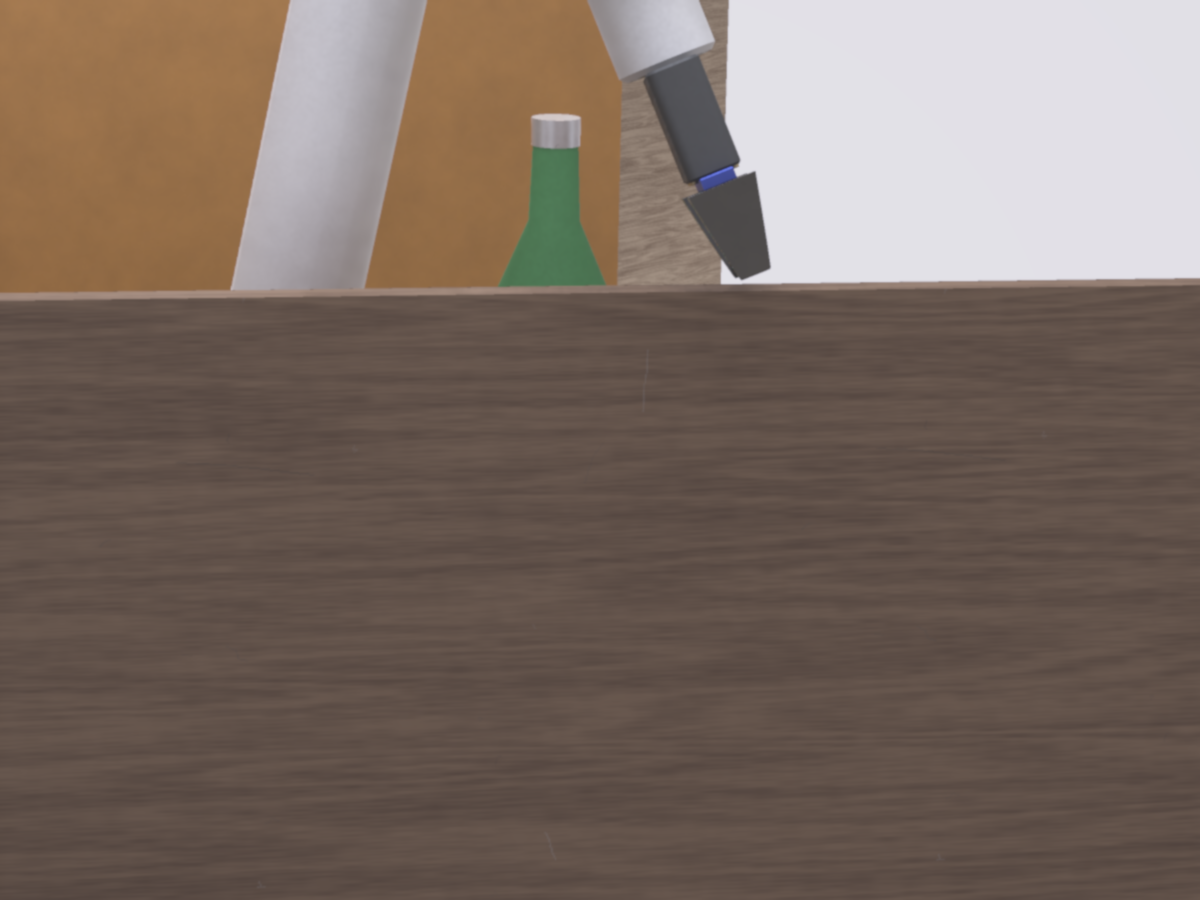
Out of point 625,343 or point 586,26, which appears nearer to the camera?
point 625,343

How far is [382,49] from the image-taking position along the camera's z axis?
211.0cm

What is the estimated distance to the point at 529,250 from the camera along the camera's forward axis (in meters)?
2.494

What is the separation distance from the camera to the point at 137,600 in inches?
78.67

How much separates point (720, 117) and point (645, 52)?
5.0 centimetres

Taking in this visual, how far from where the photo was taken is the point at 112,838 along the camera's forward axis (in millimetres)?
2022

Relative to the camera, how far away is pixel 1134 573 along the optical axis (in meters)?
2.095

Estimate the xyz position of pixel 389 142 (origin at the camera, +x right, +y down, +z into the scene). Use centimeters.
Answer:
(-11.1, -16.2, 214.5)

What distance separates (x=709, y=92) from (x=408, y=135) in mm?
2025

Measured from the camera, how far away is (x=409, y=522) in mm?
2016

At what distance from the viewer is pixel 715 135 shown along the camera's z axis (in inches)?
77.41

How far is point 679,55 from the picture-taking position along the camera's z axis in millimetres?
1980

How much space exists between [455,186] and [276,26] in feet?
0.777

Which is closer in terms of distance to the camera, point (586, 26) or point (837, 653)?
point (837, 653)

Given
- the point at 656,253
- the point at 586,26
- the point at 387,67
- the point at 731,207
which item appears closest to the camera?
the point at 731,207

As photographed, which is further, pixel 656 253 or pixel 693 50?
pixel 656 253

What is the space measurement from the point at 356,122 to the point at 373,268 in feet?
6.151

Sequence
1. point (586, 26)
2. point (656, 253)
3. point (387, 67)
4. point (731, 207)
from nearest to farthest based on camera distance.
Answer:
point (731, 207) < point (387, 67) < point (586, 26) < point (656, 253)

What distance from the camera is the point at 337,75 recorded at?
2.111 metres

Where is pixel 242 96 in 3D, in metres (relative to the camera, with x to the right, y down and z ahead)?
(-0.346, -0.342, 3.934)

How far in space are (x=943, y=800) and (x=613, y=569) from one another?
0.716 ft

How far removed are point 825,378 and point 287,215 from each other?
30.8 cm

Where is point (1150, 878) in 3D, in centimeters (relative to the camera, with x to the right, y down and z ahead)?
(28.9, 22.5, 213.4)
